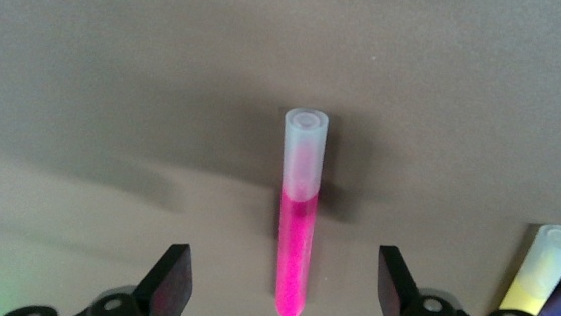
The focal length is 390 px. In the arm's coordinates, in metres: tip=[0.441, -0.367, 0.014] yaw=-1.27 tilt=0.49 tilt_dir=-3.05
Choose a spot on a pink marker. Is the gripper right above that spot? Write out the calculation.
Pink marker: pixel (298, 234)
Going straight down, the gripper lands at: (288, 248)
Error right in the image ≈ 0.005 m
Error up in the image ≈ 0.009 m
Image right, in the arm's axes = (cos(yaw), sin(yaw)) = (cos(-1.27), sin(-1.27)) = (0.296, -0.955)
Image up, in the arm's axes = (-sin(yaw), cos(yaw)) = (0.955, 0.296)
Move = error right * image right + error up * image up = 0.005 * (0.296, -0.955) + 0.009 * (0.955, 0.296) = (0.010, -0.002) m
New position = tip + move = (0.441, -0.367) + (0.010, -0.002) = (0.451, -0.369) m
Distance to move = sqrt(0.010^2 + (-0.002)^2) = 0.010 m
Lined up (within 0.02 m)? 0.010 < 0.02, so yes
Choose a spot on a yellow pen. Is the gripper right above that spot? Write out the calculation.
Yellow pen: pixel (540, 270)
Going straight down, the gripper lands at: (288, 248)
Error right in the image ≈ 0.110 m
Error up in the image ≈ -0.005 m
Image right, in the arm's axes = (cos(yaw), sin(yaw)) = (cos(-1.27), sin(-1.27)) = (0.296, -0.955)
Image up, in the arm's axes = (-sin(yaw), cos(yaw)) = (0.955, 0.296)
Move = error right * image right + error up * image up = 0.110 * (0.296, -0.955) + (-0.005) * (0.955, 0.296) = (0.028, -0.107) m
New position = tip + move = (0.441, -0.367) + (0.028, -0.107) = (0.469, -0.474) m
Distance to move = sqrt(0.028^2 + (-0.107)^2) = 0.111 m
Lined up (within 0.02 m)? 0.111 >= 0.02, so no
